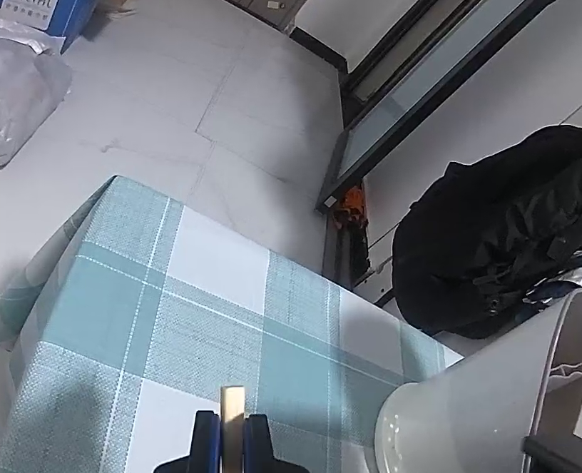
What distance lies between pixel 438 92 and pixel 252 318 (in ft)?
2.857

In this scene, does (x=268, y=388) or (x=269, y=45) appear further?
(x=269, y=45)

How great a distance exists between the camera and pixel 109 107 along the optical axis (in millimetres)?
1009

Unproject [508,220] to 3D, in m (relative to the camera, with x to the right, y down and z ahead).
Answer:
(0.307, -0.035, 0.567)

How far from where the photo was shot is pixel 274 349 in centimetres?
28.6

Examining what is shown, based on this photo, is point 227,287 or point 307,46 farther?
point 307,46

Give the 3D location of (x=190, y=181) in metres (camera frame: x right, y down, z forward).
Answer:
(-0.230, -0.132, 1.011)

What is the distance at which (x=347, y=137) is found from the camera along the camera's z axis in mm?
1600

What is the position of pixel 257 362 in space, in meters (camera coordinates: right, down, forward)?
(-0.021, 0.079, 0.270)

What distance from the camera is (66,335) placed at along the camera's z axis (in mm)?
201

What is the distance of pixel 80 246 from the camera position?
0.788 ft

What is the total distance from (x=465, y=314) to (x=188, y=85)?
106.0cm

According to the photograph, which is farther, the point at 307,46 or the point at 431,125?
the point at 307,46

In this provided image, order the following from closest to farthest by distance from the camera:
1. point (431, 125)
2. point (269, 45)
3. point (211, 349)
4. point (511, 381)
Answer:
1. point (511, 381)
2. point (211, 349)
3. point (431, 125)
4. point (269, 45)

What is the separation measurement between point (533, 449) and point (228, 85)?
4.876ft

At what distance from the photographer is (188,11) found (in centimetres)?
173.9

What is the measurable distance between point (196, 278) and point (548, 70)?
98.2cm

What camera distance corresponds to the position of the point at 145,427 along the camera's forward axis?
19.9cm

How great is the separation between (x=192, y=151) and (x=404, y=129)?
527 millimetres

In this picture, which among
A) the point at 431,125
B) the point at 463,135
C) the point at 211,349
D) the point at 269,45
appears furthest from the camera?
the point at 269,45

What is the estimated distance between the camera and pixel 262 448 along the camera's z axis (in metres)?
0.092

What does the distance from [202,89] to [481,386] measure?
4.212ft

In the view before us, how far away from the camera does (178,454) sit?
20.0 centimetres
